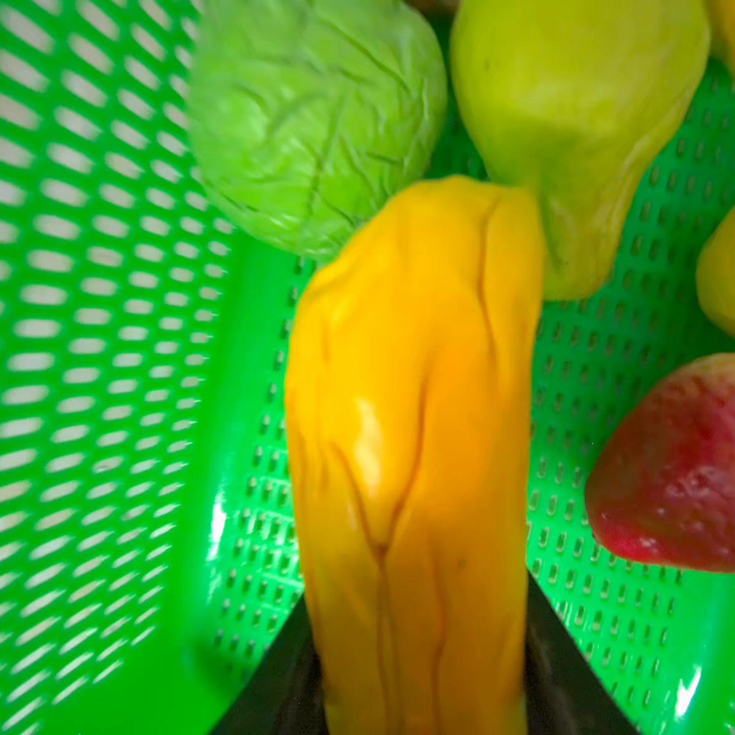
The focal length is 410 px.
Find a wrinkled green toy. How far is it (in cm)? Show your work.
Pixel: (313, 122)
Endpoints: (187, 131), (443, 131)
Size in pixels = 443 - 187 = 256 px
Physical size ~ 6.0 cm
Distance from the camera = focal length * physical size / size in pixels = 410 * 6.0 / 256 = 9.6 cm
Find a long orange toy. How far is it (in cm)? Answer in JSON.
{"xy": [409, 413], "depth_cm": 5.2}
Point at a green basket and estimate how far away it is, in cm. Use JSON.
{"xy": [40, 381], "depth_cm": 9.6}
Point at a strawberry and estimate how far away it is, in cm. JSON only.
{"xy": [734, 463], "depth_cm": 10.5}
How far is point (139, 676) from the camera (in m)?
0.143
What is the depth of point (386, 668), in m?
0.058
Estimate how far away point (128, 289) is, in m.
0.111
